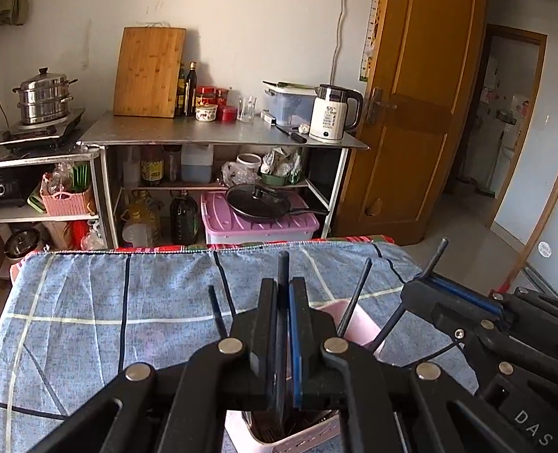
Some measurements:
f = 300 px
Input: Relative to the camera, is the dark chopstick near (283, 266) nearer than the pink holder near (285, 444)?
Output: yes
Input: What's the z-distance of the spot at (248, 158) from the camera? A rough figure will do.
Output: 153 cm
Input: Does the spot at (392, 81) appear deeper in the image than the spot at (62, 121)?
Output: yes
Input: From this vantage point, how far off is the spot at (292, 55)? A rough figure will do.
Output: 136 cm
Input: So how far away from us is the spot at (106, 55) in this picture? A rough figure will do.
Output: 106 cm
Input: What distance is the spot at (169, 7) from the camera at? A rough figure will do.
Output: 105 cm
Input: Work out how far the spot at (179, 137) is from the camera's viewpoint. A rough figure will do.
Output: 104 cm
